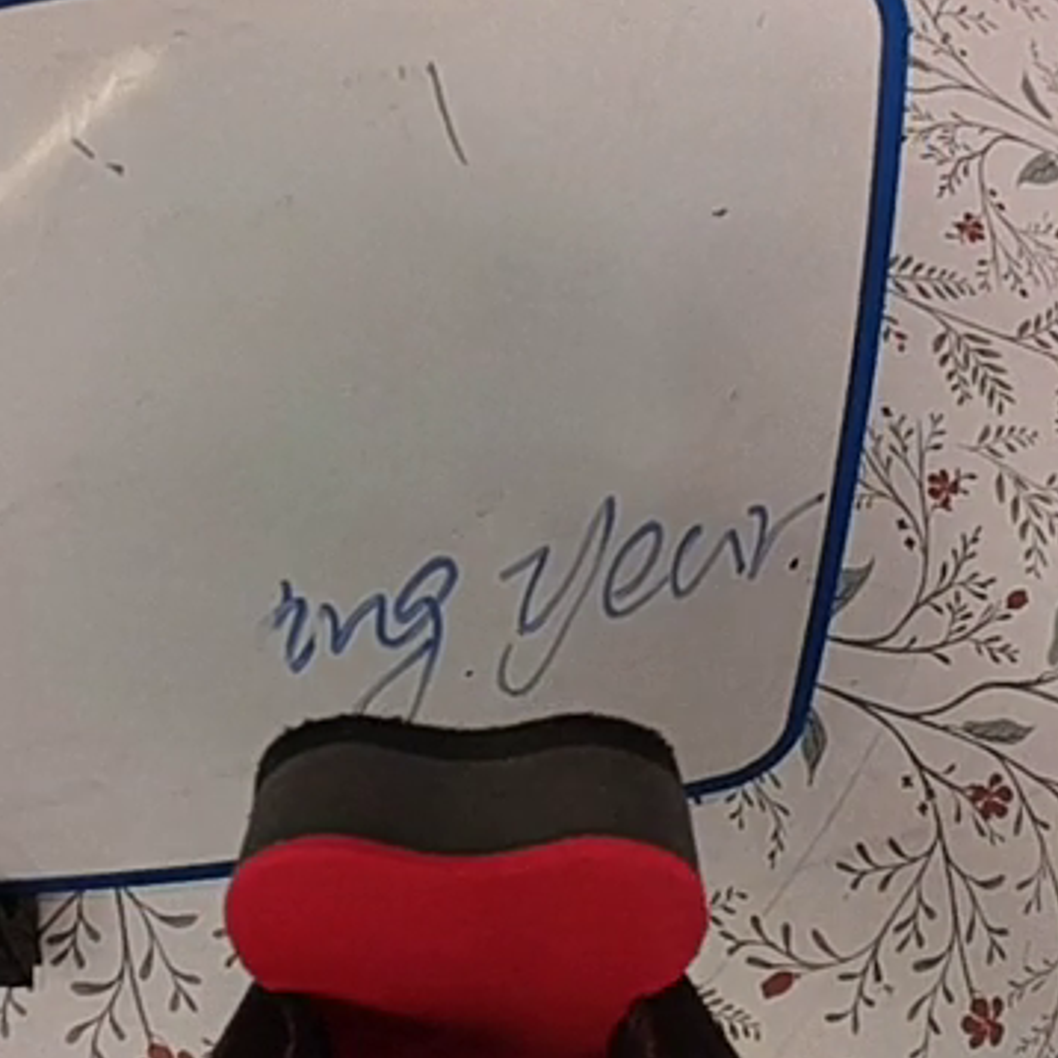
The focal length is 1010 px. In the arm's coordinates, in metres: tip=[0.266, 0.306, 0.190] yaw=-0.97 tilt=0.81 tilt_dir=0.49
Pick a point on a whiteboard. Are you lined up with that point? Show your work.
Whiteboard: pixel (60, 382)
Going straight down, the gripper lands at: (470, 953)
Gap right in the picture ≈ -0.064 m
Gap up in the picture ≈ 0.085 m
Picture right, in the arm's axes = (cos(yaw), sin(yaw)) = (cos(-0.97), sin(-0.97)) = (0.565, -0.825)
Picture up, in the arm's axes = (-sin(yaw), cos(yaw)) = (0.825, 0.565)
Move = gap right · picture right + gap up · picture up = -0.064 · (0.565, -0.825) + 0.085 · (0.825, 0.565) = (0.034, 0.101) m
New position = tip + move = (0.266, 0.306) + (0.034, 0.101) = (0.300, 0.407) m
Length of the move = √(0.034² + 0.101²) = 0.107 m
Lined up (within 0.02 m)? 0.107 ≥ 0.02, so no
